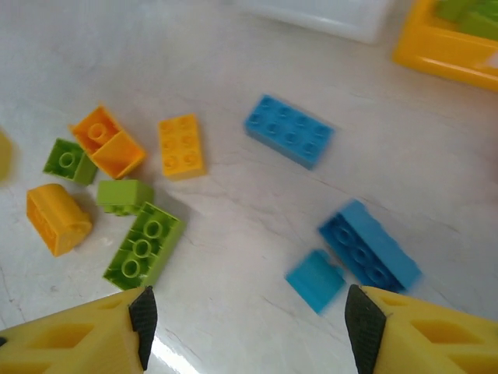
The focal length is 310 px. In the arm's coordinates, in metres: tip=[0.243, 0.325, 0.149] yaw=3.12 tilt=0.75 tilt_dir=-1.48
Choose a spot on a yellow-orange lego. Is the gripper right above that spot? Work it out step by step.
Yellow-orange lego: at (54, 213)
Where the gripper would land: (269, 288)
Gap right in the image ~ -0.158 m
Gap up in the image ~ 0.055 m
Image right, in the arm's axes = (cos(yaw), sin(yaw)) = (cos(3.12), sin(3.12)) = (-1.000, 0.022)
Image up, in the arm's axes = (-sin(yaw), cos(yaw)) = (-0.022, -1.000)
Move = gap right * image right + gap up * image up = -0.158 * (-1.000, 0.022) + 0.055 * (-0.022, -1.000) = (0.157, -0.058) m
New position = tip + move = (0.243, 0.325) + (0.157, -0.058) = (0.400, 0.267) m
Distance to move = sqrt(0.157**2 + (-0.058)**2) = 0.167 m
Lined up (within 0.02 m)? 0.167 >= 0.02, so no
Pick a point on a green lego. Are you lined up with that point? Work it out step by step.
Green lego: at (138, 261)
Where the gripper would land: (269, 288)
Gap right in the image ~ -0.094 m
Gap up in the image ~ 0.020 m
Image right, in the arm's axes = (cos(yaw), sin(yaw)) = (cos(3.12), sin(3.12)) = (-1.000, 0.022)
Image up, in the arm's axes = (-sin(yaw), cos(yaw)) = (-0.022, -1.000)
Move = gap right * image right + gap up * image up = -0.094 * (-1.000, 0.022) + 0.020 * (-0.022, -1.000) = (0.094, -0.022) m
New position = tip + move = (0.243, 0.325) + (0.094, -0.022) = (0.337, 0.303) m
Distance to move = sqrt(0.094**2 + (-0.022)**2) = 0.097 m
Lined up (within 0.02 m)? 0.097 >= 0.02, so no
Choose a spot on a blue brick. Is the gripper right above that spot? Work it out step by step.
Blue brick: at (275, 124)
Where the gripper would land: (269, 288)
Gap right in the image ~ 0.009 m
Gap up in the image ~ 0.120 m
Image right, in the arm's axes = (cos(yaw), sin(yaw)) = (cos(3.12), sin(3.12)) = (-1.000, 0.022)
Image up, in the arm's axes = (-sin(yaw), cos(yaw)) = (-0.022, -1.000)
Move = gap right * image right + gap up * image up = 0.009 * (-1.000, 0.022) + 0.120 * (-0.022, -1.000) = (-0.012, -0.120) m
New position = tip + move = (0.243, 0.325) + (-0.012, -0.120) = (0.231, 0.205) m
Distance to move = sqrt((-0.012)**2 + (-0.120)**2) = 0.121 m
Lined up (within 0.02 m)? 0.121 >= 0.02, so no
